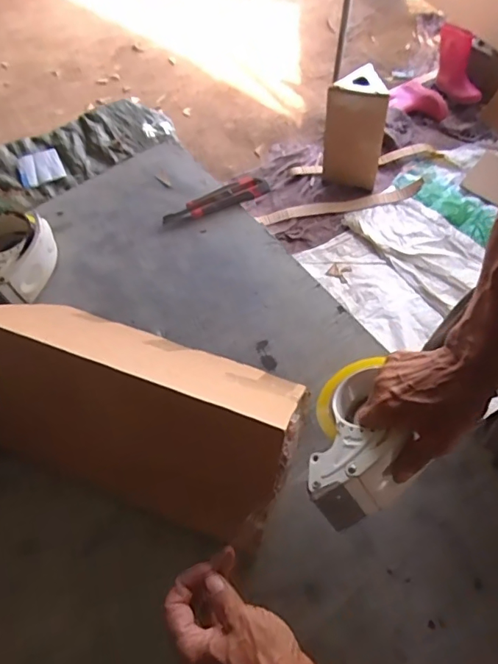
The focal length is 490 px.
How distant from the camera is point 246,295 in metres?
0.698

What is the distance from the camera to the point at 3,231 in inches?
28.23

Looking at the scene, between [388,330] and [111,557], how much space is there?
1.105 meters

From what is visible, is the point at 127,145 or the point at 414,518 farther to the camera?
the point at 127,145

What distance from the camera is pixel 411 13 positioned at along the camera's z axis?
2066 mm

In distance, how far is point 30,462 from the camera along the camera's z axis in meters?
0.586

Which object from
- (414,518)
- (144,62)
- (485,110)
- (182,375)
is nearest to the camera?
(182,375)

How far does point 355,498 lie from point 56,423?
32.1 cm

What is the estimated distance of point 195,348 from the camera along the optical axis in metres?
0.654

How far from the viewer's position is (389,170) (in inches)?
67.60

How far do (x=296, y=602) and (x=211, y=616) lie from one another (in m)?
0.135

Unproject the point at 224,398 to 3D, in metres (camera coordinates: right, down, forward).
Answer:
(-0.023, 0.060, 0.462)

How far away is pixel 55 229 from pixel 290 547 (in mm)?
565

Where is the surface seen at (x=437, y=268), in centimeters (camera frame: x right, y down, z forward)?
(59.1, -20.5, 151.8)

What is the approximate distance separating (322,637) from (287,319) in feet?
1.190

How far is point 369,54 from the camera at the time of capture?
79.60 inches

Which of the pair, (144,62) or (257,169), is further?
(144,62)

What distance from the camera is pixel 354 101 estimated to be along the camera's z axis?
1.435 metres

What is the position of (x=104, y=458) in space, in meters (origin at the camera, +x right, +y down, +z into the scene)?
(-0.158, 0.134, 0.542)

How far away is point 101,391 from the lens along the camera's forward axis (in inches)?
19.31

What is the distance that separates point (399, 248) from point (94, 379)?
129.8 cm

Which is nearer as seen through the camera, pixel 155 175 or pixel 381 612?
pixel 381 612

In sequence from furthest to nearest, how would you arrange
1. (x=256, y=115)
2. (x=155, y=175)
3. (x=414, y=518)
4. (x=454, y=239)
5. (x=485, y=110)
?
(x=256, y=115), (x=485, y=110), (x=454, y=239), (x=155, y=175), (x=414, y=518)
